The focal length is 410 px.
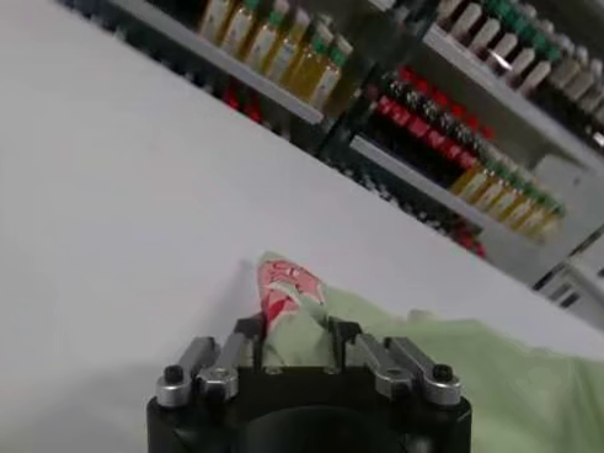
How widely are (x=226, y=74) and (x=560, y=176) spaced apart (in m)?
1.308

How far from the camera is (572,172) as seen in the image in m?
1.589

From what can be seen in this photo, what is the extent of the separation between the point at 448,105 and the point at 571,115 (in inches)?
16.75

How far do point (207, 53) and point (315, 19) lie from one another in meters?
0.321

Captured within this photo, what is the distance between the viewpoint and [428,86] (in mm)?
1278

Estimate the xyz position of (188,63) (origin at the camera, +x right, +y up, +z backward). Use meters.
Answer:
(-0.328, 0.470, -1.153)

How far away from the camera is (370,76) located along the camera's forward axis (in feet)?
3.719

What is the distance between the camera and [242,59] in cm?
112.9

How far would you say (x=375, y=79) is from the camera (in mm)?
1134

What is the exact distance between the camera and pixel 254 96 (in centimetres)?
124.1

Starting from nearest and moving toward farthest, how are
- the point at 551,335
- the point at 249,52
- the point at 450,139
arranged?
the point at 551,335, the point at 249,52, the point at 450,139

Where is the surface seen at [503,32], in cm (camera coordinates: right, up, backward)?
(58.4, 56.3, -123.4)

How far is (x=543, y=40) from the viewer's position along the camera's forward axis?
1249 mm

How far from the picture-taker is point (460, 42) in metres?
1.201

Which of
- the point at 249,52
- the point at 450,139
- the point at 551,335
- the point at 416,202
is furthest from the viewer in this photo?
the point at 416,202

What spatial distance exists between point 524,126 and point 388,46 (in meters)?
0.926

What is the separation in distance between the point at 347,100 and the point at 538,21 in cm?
59.8

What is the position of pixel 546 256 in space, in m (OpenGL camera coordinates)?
(0.847, -0.105, -1.473)

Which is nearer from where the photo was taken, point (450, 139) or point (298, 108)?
point (298, 108)

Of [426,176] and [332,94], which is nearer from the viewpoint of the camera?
[332,94]

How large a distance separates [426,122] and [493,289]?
86.1cm

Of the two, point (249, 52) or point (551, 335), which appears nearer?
point (551, 335)

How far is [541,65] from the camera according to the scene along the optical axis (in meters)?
1.282
